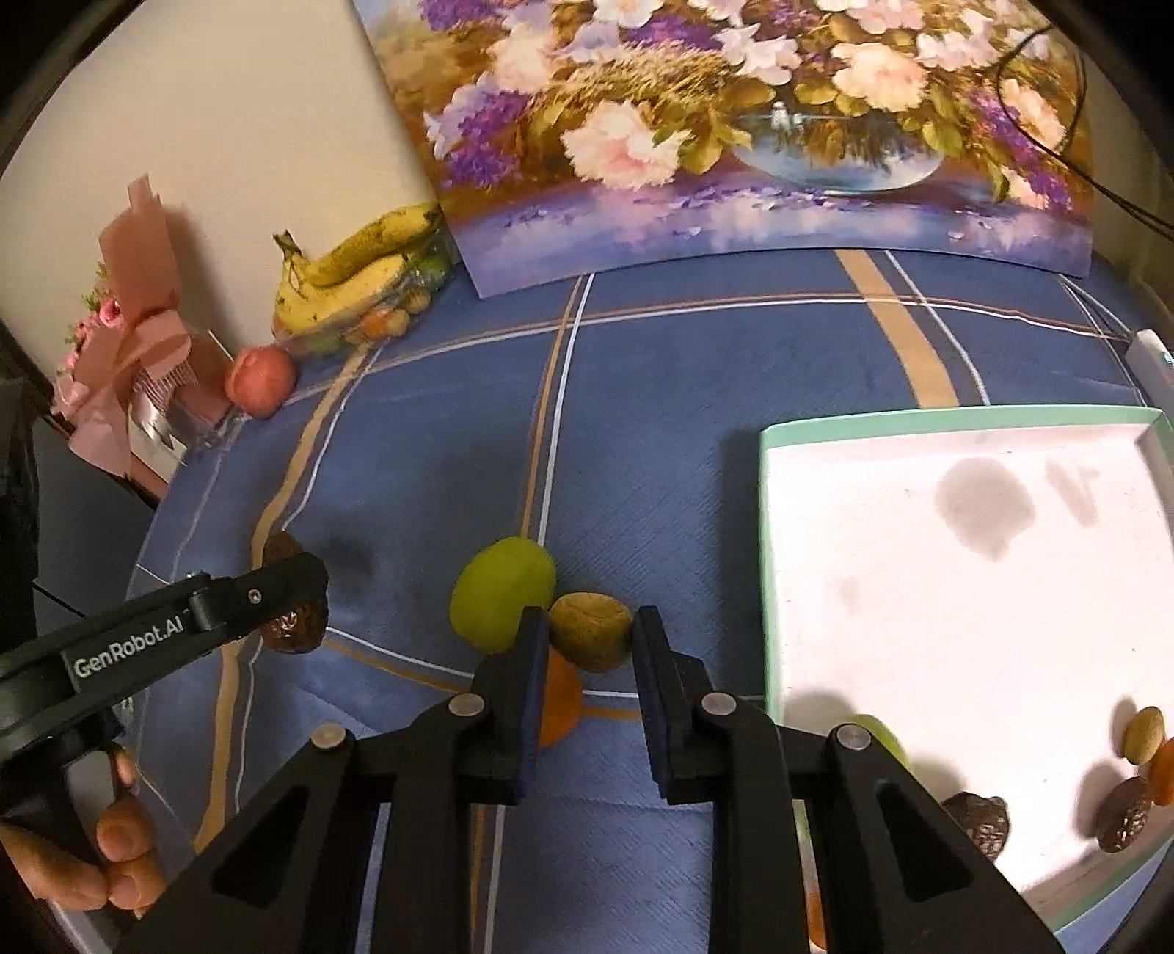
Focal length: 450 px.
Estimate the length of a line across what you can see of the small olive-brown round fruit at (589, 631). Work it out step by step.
True size ≈ 2.4 cm
Opposite edges: (586, 671), (592, 592)
Apparent size = √((592 − 586)² + (671 − 592)²) = 79 px
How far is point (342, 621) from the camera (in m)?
0.223
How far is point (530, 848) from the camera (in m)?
0.140
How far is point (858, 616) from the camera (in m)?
0.146
